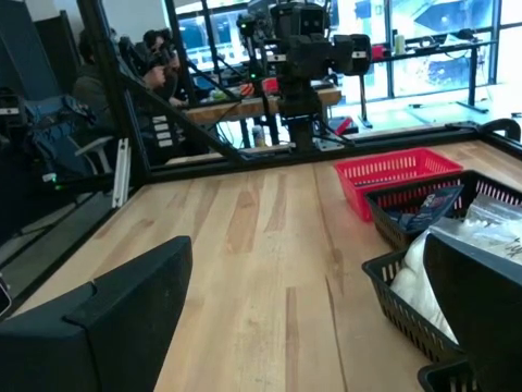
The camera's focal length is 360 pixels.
Operator: Distance from the jaw tips to the black basket near (401,197) along the approach axis in centimeters?
Robot: The black basket near (401,197) lies ahead of the gripper tips, along the gripper axis, by 33.3 cm.
Operator: By how much, and which way, is the black basket near (401,197) off to the side of the gripper in centimeters?
Robot: The side offset from the fingertips to the black basket near (401,197) works out to 14.0 cm to the right.
